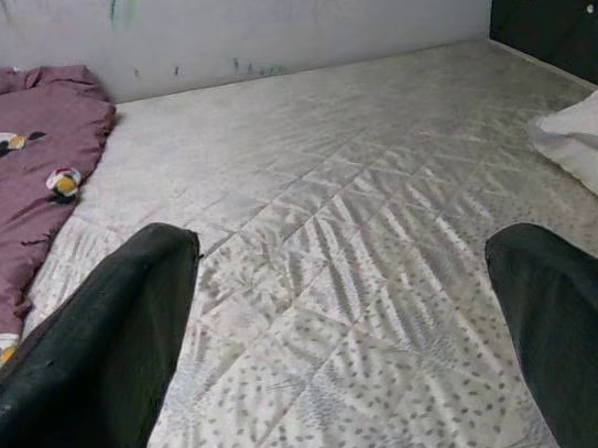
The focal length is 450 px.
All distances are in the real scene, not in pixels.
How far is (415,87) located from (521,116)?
0.298 m

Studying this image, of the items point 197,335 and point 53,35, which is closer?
point 197,335

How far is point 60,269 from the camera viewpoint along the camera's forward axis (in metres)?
0.756

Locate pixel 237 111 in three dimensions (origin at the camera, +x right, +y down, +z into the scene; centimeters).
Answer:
(-16.4, -30.1, 119.7)

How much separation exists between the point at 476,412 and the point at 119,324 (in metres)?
0.487

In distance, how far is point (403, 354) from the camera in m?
0.533

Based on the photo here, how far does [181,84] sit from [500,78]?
3.033 feet

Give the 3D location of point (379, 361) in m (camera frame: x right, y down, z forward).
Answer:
(0.095, 0.162, 0.529)

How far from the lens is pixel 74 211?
35.28 inches

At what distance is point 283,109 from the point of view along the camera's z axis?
3.841ft

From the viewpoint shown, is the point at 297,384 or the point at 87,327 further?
the point at 297,384

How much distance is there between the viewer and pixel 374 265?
0.658 m

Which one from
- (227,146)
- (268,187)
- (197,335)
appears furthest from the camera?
(227,146)

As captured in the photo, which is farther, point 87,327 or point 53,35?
point 53,35

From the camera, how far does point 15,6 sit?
3.940 feet

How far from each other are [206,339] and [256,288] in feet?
0.336

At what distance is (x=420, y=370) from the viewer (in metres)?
0.512

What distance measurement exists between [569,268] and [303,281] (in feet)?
1.913

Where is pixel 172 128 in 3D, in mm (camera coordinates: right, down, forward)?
(-327, -249, 1161)

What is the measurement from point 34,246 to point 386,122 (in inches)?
29.71

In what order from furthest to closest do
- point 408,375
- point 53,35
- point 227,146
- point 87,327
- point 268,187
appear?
point 53,35 → point 227,146 → point 268,187 → point 408,375 → point 87,327

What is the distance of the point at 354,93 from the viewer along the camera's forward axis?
47.31 inches

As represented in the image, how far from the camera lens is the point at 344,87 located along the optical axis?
4.066 feet
